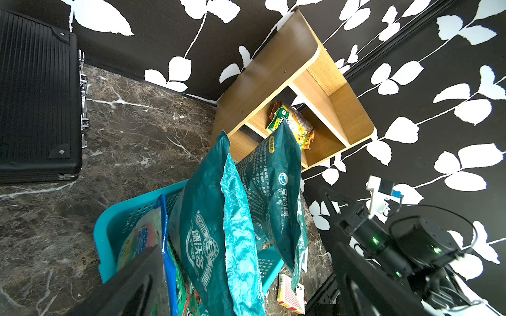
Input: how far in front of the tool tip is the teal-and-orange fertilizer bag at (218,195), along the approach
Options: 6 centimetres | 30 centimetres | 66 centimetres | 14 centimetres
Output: 6 centimetres
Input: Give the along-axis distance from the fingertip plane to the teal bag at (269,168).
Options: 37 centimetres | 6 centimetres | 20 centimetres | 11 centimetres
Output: 11 centimetres
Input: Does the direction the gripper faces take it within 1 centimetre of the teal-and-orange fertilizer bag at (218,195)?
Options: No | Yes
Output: No
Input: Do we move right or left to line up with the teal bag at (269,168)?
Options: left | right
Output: right
